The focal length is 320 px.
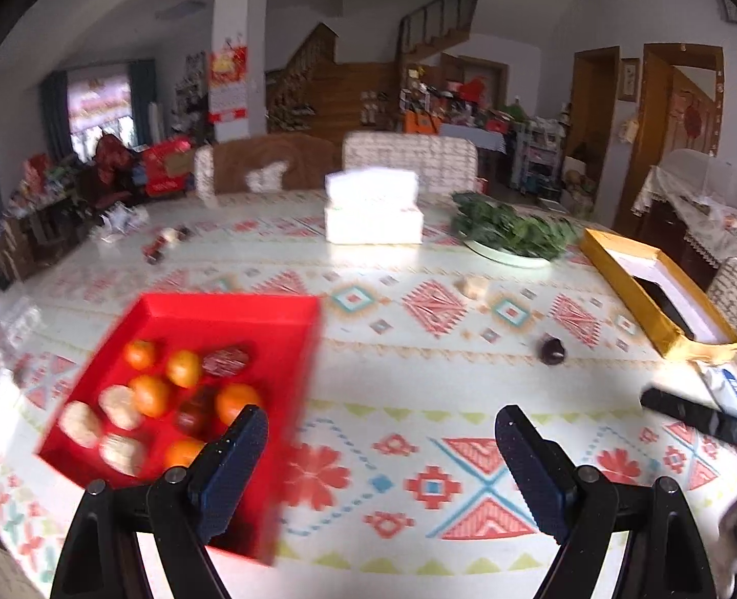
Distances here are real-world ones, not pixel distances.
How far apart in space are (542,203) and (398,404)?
3.58 metres

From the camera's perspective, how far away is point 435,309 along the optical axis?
1.132ft

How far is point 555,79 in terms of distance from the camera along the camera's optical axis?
2974 mm

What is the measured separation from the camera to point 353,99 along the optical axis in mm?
3317

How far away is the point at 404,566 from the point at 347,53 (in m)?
5.19

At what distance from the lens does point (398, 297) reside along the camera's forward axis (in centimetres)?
36.3

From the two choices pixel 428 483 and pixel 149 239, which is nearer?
pixel 428 483

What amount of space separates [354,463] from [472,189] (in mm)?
927

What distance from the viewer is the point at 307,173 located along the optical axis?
904 millimetres

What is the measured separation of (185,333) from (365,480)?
0.25 m

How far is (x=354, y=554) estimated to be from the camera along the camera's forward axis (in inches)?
5.70

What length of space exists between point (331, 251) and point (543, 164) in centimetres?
392.4

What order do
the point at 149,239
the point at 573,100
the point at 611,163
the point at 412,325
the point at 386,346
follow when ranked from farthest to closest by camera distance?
the point at 573,100 > the point at 611,163 > the point at 149,239 > the point at 412,325 > the point at 386,346

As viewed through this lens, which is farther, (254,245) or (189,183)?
(189,183)

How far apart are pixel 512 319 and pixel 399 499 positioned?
23.7cm

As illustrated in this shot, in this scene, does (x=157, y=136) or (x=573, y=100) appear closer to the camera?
(x=573, y=100)

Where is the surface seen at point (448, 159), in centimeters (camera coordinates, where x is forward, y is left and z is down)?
(88.9, -24.2, -43.7)

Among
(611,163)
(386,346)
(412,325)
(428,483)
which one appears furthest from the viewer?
(611,163)

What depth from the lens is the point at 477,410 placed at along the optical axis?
235 mm

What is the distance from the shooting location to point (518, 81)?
3459 mm

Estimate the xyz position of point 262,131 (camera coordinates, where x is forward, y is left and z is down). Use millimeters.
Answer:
(2451, 961, -1528)

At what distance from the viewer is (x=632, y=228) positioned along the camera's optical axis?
1892mm

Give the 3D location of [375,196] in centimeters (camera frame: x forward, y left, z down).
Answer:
(46.3, -0.9, -15.7)
